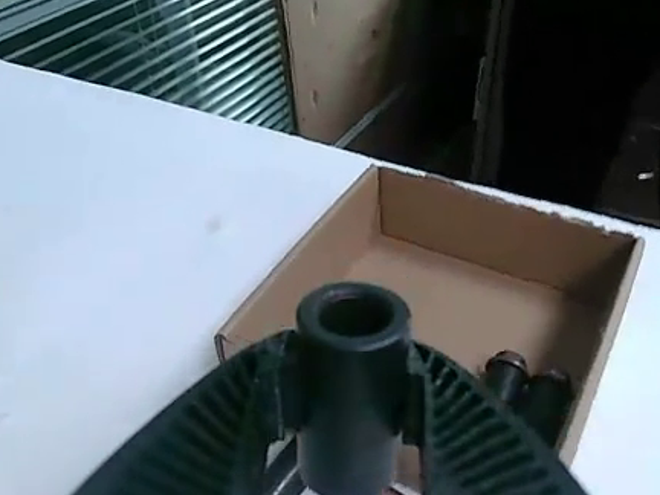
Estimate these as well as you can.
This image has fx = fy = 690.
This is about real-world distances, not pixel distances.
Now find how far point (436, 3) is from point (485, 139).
about 56.7 cm
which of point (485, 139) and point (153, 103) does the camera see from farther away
point (485, 139)
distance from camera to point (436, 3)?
about 164.2 cm
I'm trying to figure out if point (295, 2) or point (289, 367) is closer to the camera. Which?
point (289, 367)
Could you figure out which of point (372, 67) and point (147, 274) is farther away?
point (372, 67)
